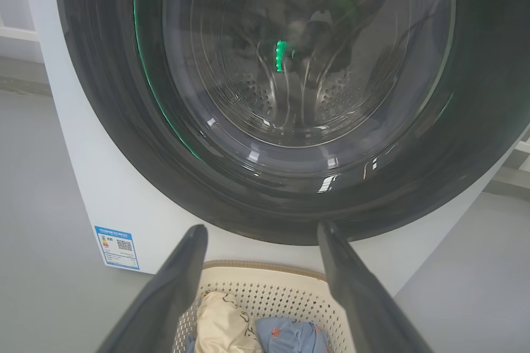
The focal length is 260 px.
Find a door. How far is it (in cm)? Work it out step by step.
Position in the image: (459, 131)
Edges: (101, 122), (527, 122)
Size in pixels = 527 - 101 = 426 px
Physical size ≈ 46.5 cm
Distance = focal length * physical size / size in pixels = 260 * 46.5 / 426 = 28.4 cm
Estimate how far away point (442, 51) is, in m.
0.25
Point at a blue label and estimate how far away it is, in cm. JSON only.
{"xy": [116, 248], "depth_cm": 48.0}
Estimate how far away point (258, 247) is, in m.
0.45
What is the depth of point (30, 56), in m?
1.18
